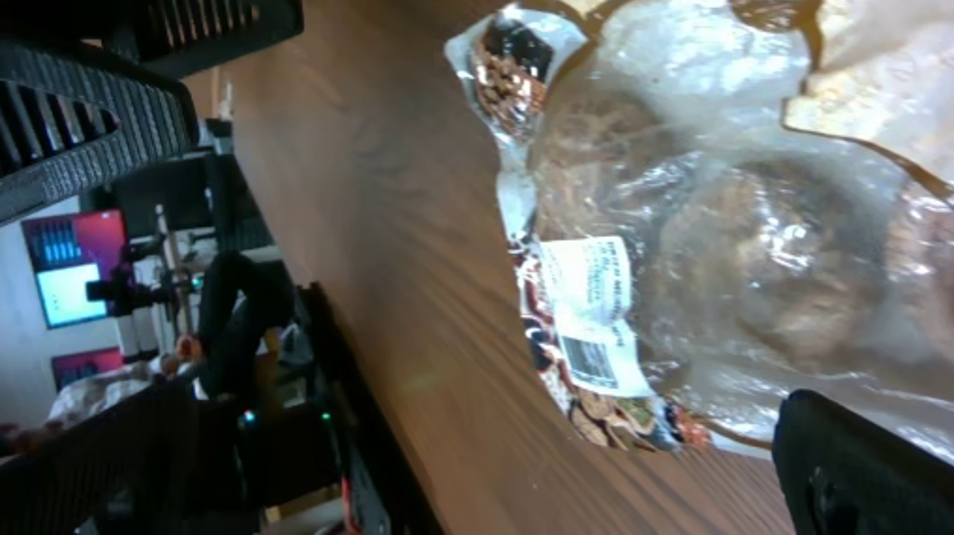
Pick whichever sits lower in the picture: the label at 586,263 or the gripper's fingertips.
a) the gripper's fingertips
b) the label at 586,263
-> a)
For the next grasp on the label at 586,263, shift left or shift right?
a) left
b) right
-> b)
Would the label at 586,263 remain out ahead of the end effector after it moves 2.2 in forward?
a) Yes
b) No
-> a)
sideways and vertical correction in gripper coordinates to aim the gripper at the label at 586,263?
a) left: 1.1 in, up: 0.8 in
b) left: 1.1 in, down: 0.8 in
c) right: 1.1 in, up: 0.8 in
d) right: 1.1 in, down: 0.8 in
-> d)
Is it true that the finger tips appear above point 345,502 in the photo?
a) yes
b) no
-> a)
